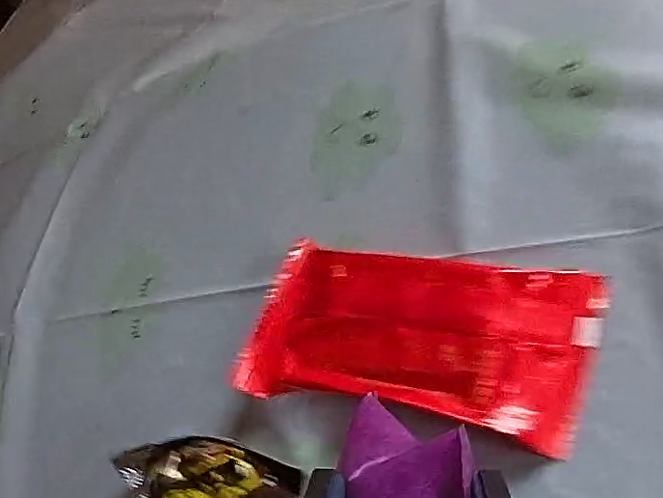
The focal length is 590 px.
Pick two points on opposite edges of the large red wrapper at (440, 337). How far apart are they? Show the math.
Physical size ≈ 11.5 cm
Edges: (264, 302), (588, 368)
Apparent size = √((588 − 264)² + (368 − 302)²) = 331 px
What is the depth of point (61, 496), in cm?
22.6
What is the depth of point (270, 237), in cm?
24.7
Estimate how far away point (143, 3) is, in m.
0.499
